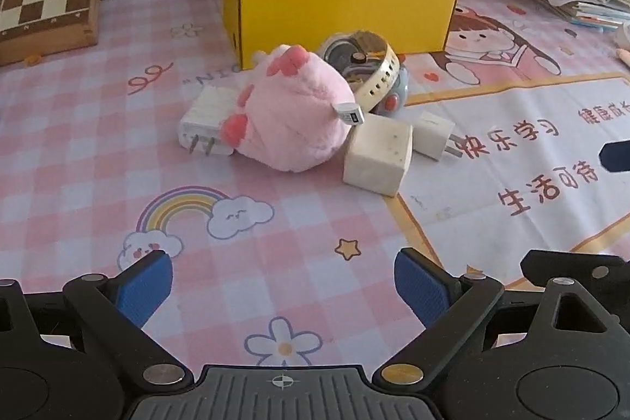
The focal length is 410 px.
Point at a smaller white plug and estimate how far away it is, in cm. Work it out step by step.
Location: (433, 134)
Opposite edges: (430, 157), (446, 119)
Size in pixels = √((446 - 430)² + (157 - 119)²) = 41 px
Real size ≈ 3.2 cm
Depth = focal length · real size / size in pixels = 410 · 3.2 / 41 = 32.0 cm
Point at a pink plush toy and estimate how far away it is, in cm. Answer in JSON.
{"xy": [291, 119], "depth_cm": 25.5}
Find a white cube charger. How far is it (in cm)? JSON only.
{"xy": [378, 157], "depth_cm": 26.7}
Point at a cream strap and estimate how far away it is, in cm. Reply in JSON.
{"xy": [377, 78], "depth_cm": 30.5}
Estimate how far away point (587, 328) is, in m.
0.07
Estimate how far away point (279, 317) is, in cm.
21.3
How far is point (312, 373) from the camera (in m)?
0.06
